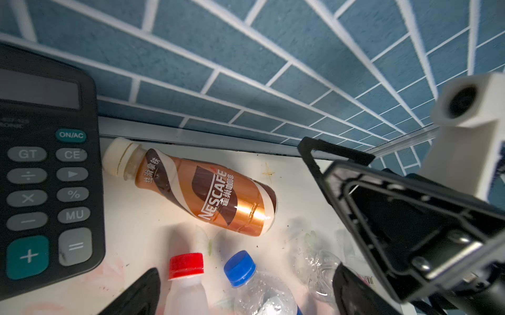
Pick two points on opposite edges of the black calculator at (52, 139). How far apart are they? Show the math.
Physical span ~ 14.8 cm
Edge pixels: (52, 59), (52, 283)
Apparent span = 283 - 59 = 224 px
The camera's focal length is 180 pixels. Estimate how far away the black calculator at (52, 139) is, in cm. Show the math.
Depth = focal length * physical span / apparent span = 180 * 14.8 / 224 = 11.9 cm
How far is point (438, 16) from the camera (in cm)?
17.0
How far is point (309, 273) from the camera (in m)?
0.28
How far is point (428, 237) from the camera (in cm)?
9.6
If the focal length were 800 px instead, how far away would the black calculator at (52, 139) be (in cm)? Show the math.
Depth = focal length * physical span / apparent span = 800 * 14.8 / 224 = 52.9 cm
